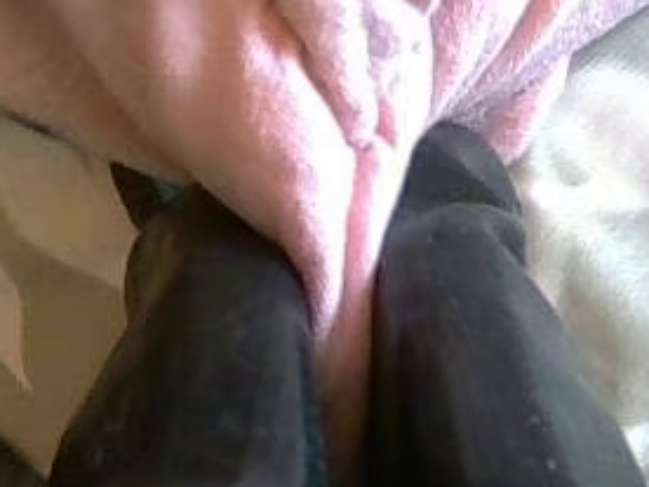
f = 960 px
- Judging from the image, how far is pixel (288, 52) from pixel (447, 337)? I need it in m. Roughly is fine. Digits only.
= 0.02
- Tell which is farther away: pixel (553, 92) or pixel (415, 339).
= pixel (553, 92)
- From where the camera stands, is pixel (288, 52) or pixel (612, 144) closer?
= pixel (288, 52)
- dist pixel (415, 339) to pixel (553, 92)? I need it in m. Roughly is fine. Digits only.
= 0.05
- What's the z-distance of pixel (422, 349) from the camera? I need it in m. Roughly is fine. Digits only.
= 0.06
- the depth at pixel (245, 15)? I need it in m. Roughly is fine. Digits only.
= 0.06
